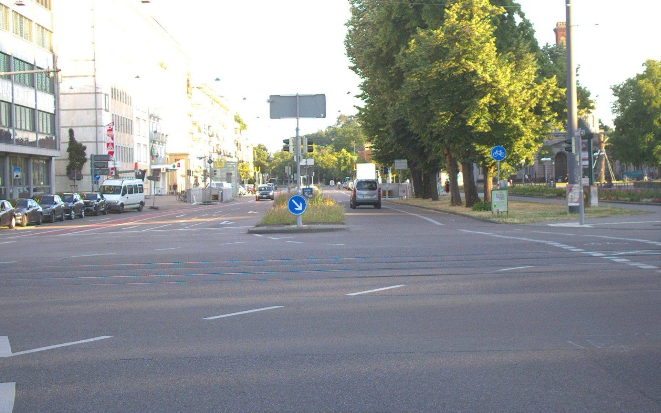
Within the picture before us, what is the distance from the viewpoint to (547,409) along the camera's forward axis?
818cm

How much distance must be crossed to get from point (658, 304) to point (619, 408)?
20.7ft

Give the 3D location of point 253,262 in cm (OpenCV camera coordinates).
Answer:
(-141, 113, 2206)

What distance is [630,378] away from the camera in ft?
30.8

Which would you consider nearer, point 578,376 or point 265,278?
point 578,376

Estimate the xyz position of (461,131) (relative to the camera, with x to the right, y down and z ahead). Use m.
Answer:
(6.44, -3.39, 57.07)

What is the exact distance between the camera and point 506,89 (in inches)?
2057

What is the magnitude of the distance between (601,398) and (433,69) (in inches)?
1850

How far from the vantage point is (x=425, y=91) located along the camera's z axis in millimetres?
59393

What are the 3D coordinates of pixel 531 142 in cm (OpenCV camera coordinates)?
(923, -270, 5368)

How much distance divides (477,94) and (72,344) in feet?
146

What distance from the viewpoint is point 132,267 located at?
21731 mm

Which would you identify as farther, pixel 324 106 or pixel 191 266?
pixel 324 106

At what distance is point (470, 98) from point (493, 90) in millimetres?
2754

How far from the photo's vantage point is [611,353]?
420 inches

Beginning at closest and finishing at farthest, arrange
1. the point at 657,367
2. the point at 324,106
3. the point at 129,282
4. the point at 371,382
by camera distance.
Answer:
the point at 371,382 → the point at 657,367 → the point at 129,282 → the point at 324,106

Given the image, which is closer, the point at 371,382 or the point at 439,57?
the point at 371,382

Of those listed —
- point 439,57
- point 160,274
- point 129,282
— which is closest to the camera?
point 129,282

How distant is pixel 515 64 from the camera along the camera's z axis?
56.0 meters

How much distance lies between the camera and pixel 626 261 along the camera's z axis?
2022 cm

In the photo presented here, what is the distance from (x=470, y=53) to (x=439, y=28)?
9.22 meters

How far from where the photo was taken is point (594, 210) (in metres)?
48.1

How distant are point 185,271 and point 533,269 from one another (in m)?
5.97
